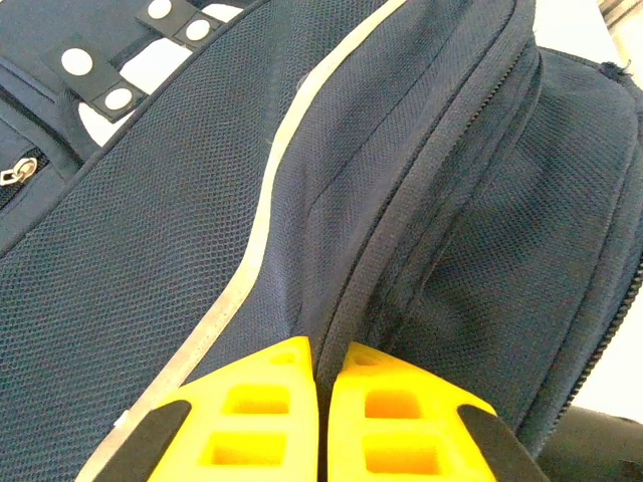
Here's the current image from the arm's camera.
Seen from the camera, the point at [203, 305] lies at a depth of 119 millimeters.
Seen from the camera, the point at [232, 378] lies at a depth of 72 millimeters.
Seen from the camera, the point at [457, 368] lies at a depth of 96 millimeters.
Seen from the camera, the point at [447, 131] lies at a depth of 80 millimeters.
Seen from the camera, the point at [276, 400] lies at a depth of 71 millimeters.
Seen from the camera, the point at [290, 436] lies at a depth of 56 millimeters.
